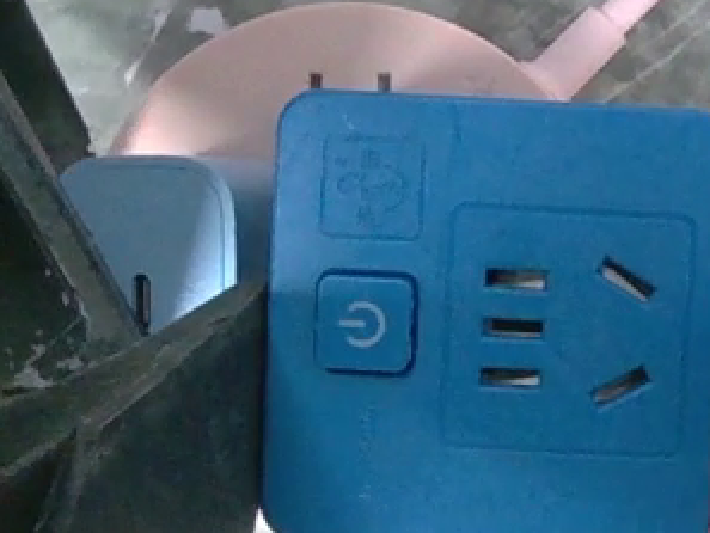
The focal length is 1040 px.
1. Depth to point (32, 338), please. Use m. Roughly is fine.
0.14
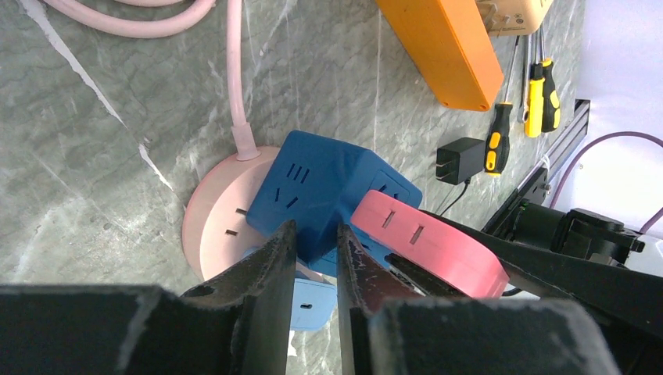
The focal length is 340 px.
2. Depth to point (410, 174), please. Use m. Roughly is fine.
0.32
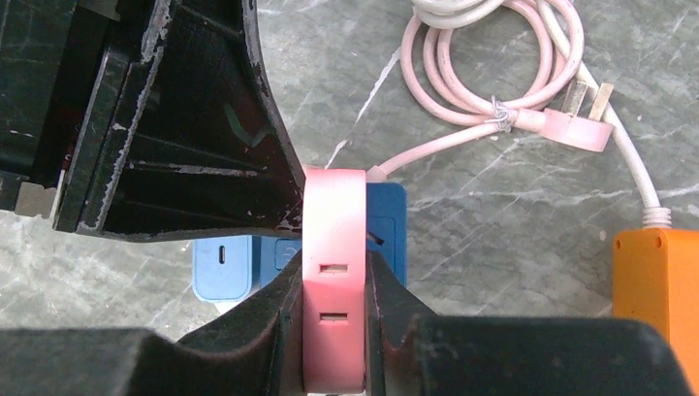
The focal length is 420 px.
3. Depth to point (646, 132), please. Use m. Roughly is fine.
0.25
